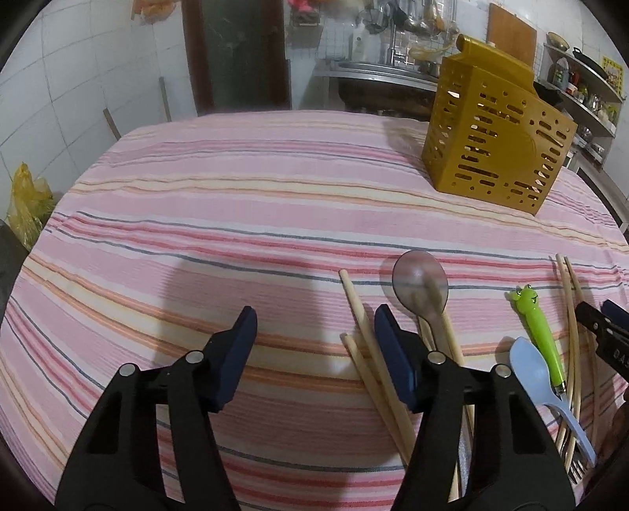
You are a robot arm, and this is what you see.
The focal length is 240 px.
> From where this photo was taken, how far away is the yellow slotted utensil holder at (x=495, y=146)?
0.160 metres
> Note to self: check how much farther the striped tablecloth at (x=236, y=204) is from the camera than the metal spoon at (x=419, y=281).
0.059 metres
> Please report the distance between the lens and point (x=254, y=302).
0.134 metres
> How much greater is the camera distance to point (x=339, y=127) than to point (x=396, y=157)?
0.047 metres
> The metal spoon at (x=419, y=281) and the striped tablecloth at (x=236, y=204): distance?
0.146 metres
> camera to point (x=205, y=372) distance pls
0.067 metres
